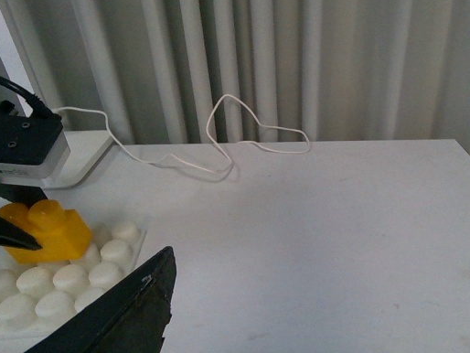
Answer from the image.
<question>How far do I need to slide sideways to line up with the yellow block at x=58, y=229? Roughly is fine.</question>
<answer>21 cm to the left.</answer>
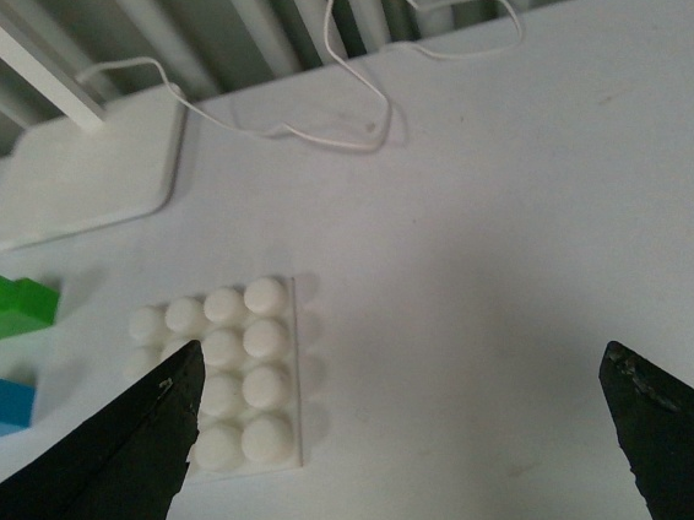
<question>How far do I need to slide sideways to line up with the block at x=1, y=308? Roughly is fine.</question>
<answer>28 cm to the left.</answer>
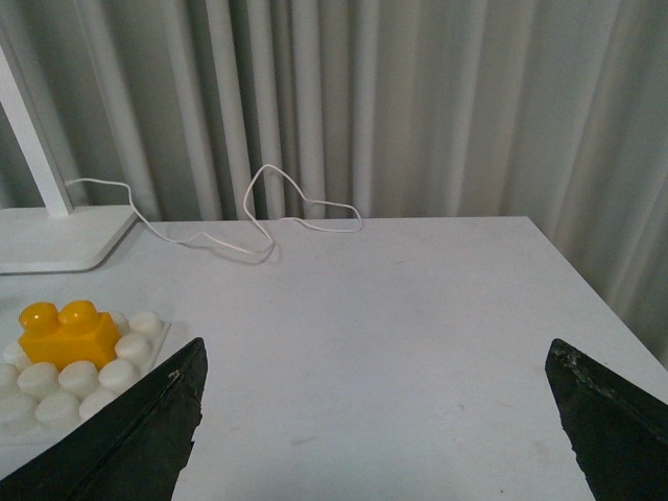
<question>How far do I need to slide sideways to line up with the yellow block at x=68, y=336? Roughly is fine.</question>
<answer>22 cm to the left.</answer>
